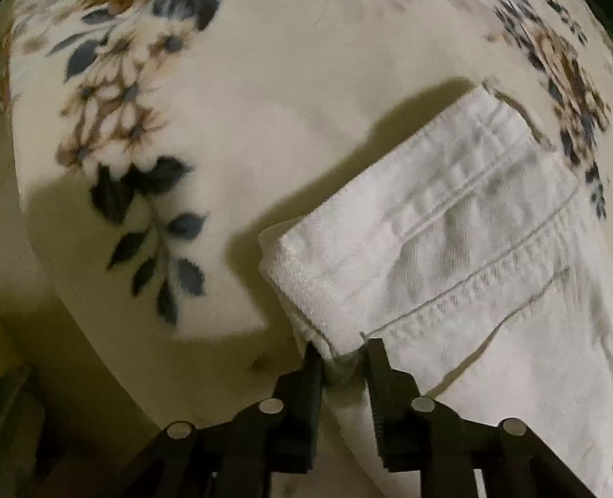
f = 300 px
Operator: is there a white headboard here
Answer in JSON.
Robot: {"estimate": false}
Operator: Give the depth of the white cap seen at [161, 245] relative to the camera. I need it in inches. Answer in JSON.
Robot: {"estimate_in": null}
Operator: At which pixel can you see the white pants, and how far away, in inches? Answer in JSON.
Robot: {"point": [460, 249], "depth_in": 5.1}
Operator: Less than 8in between the lens and the floral blanket seen at [249, 97]? Answer in JSON.
Robot: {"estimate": true}
